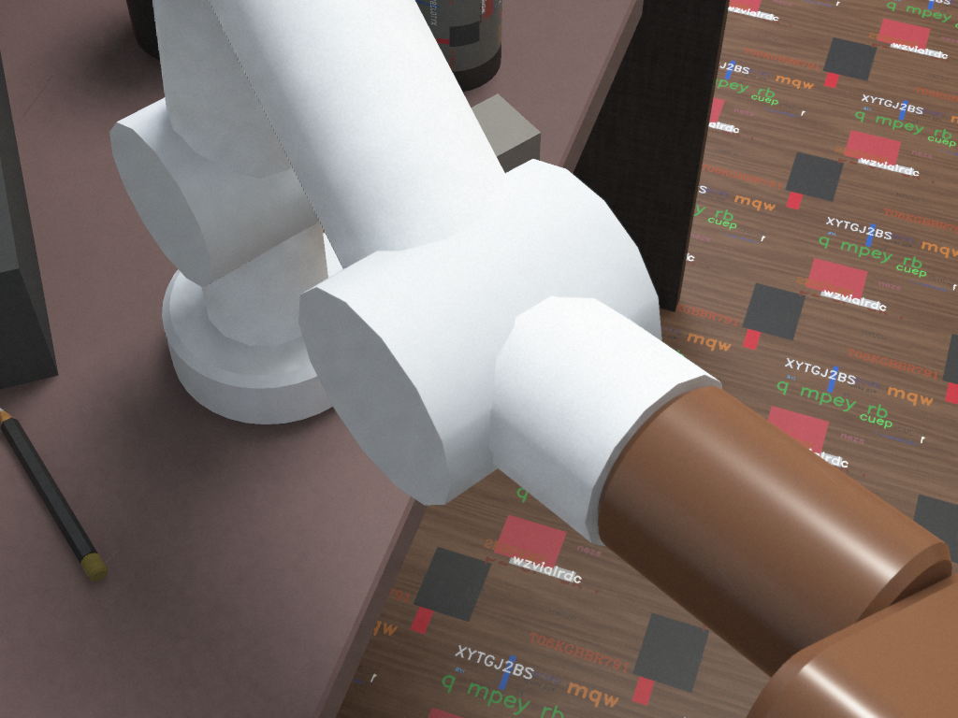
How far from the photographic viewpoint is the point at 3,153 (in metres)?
0.69

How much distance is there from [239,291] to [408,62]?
0.22 meters

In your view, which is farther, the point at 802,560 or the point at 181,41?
the point at 181,41

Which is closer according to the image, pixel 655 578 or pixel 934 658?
pixel 934 658

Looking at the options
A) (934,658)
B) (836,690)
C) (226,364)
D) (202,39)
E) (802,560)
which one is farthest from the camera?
(226,364)

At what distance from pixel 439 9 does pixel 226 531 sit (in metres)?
0.29

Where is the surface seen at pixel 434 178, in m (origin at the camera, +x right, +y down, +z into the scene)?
(-0.012, -0.051, 0.423)

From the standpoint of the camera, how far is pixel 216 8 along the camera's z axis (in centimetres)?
44.9

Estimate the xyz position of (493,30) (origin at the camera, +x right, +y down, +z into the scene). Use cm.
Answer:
(0.8, -17.1, 78.7)

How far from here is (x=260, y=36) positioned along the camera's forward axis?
1.430ft

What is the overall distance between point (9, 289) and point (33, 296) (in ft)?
0.08

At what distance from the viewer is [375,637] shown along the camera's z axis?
129.8cm

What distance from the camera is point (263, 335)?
2.142 feet

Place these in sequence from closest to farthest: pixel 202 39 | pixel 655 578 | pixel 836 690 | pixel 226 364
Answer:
pixel 836 690 < pixel 655 578 < pixel 202 39 < pixel 226 364

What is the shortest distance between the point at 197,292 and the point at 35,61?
226 millimetres

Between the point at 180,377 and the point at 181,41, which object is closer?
the point at 181,41

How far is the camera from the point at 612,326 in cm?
40.9

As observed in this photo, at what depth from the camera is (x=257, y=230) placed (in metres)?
0.58

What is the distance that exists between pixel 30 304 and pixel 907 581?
0.42 metres

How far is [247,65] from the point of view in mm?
446

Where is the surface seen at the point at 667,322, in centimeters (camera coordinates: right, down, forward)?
(18.8, -3.7, 150.8)

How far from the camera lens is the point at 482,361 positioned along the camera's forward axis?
405 millimetres

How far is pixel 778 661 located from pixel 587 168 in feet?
3.50
